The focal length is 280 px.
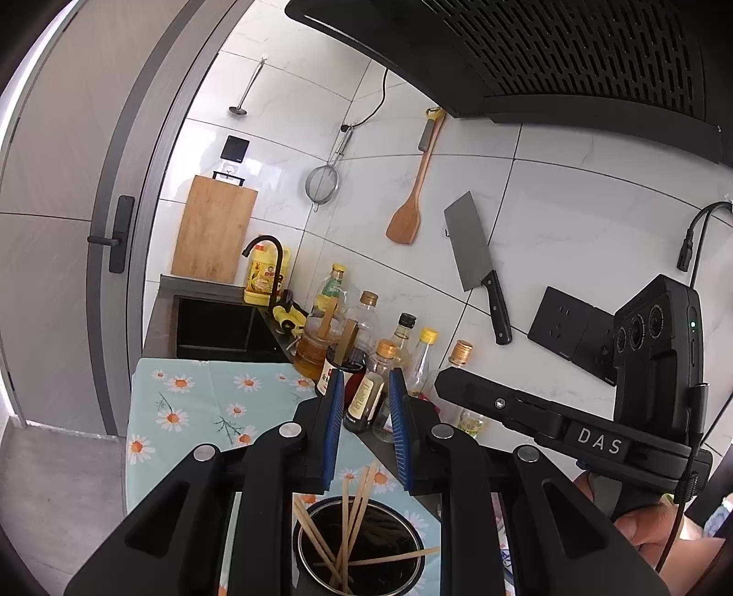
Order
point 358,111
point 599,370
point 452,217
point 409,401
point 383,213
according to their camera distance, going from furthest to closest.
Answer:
1. point 358,111
2. point 383,213
3. point 452,217
4. point 599,370
5. point 409,401

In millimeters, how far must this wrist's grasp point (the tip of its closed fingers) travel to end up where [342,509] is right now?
159

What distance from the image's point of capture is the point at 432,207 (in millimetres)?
589

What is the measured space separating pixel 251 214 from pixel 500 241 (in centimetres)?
86.3

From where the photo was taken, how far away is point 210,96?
67.1 centimetres

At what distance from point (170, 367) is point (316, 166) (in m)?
0.886

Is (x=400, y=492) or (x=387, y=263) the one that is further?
(x=387, y=263)

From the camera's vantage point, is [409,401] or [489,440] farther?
[489,440]

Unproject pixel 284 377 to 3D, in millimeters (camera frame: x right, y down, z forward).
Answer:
(-200, 168, 643)

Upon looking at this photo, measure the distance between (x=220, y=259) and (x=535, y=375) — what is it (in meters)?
1.016

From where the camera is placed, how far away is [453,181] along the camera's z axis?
1.794 feet

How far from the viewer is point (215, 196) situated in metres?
0.835

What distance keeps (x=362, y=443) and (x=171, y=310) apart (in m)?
0.684

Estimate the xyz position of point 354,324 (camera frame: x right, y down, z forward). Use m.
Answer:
(-0.028, 0.035, 0.560)

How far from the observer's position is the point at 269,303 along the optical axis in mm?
980

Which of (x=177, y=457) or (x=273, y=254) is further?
(x=273, y=254)

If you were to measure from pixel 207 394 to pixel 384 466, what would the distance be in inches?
14.33

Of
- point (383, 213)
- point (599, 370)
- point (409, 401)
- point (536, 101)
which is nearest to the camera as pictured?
point (409, 401)

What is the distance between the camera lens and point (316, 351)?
65.9cm

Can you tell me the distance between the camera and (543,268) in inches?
15.40

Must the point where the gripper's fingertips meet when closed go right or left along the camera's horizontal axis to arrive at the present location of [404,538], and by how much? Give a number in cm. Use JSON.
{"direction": "right", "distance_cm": 3.1}

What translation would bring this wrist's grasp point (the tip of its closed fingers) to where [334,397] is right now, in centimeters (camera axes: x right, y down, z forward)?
(-1.2, -0.2, -3.1)

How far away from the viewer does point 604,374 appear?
29.1 cm

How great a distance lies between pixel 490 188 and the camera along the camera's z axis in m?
0.475

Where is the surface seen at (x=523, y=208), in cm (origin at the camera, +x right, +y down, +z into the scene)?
(27.1, -17.1, 42.1)

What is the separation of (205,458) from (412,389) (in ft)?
1.559

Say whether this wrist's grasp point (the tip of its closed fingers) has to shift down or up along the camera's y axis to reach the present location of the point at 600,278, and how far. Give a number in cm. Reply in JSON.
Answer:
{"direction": "up", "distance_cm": 7.6}
